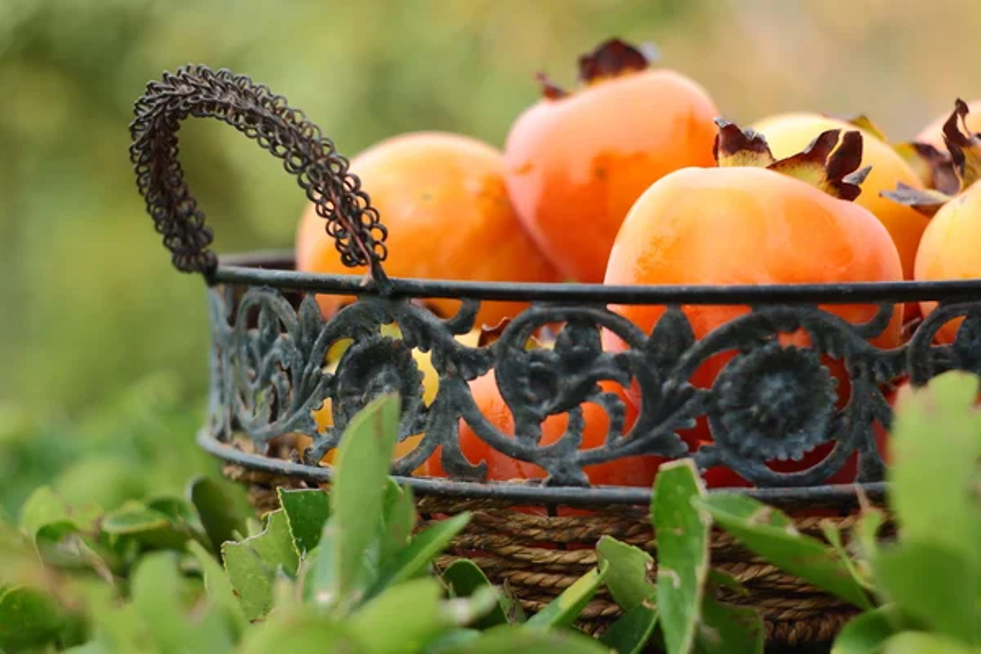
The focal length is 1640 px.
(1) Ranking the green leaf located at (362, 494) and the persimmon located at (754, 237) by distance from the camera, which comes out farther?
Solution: the persimmon
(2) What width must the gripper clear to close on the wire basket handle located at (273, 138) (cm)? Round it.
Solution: ~7 cm
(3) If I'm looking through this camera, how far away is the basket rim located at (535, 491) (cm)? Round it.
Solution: ~39 cm
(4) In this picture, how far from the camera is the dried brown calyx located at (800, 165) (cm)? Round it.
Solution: ~42 cm
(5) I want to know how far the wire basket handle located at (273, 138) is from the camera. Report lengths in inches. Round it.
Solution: ~17 in
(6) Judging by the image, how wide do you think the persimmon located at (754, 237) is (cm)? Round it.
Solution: ~7 cm
